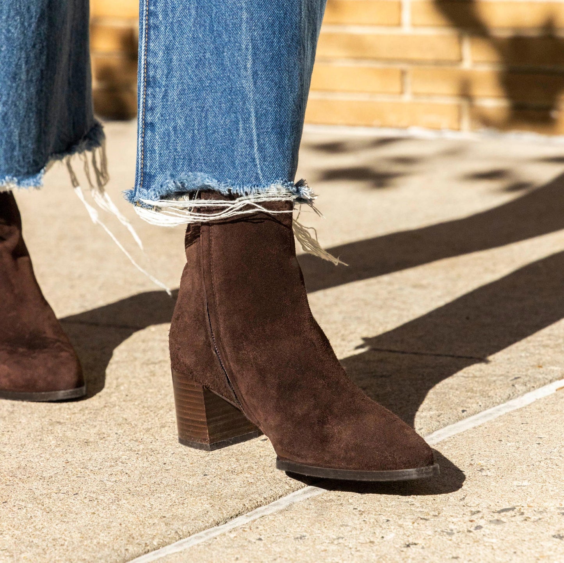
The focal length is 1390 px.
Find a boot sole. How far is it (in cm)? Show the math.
Pixel: (357, 474)
Endpoints: (276, 468), (438, 474)
Size in the image = sqrt((438 - 276)**2 + (474 - 468)**2) = 162 px
Physical size ~ 13.7 cm
Distance from the camera = focal length * physical size / size in the image = 1390 * 13.7 / 162 = 117.5 cm
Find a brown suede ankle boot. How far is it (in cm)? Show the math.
Pixel: (273, 363)
Endpoints: (185, 239), (368, 480)
Size in the image = sqrt((368 - 185)**2 + (480 - 239)**2) = 303 px
Physical size ~ 26.6 cm
Distance from the camera = focal length * physical size / size in the image = 1390 * 26.6 / 303 = 122.0 cm
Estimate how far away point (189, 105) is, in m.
1.18
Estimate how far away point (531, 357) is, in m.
1.50
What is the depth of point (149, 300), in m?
1.80
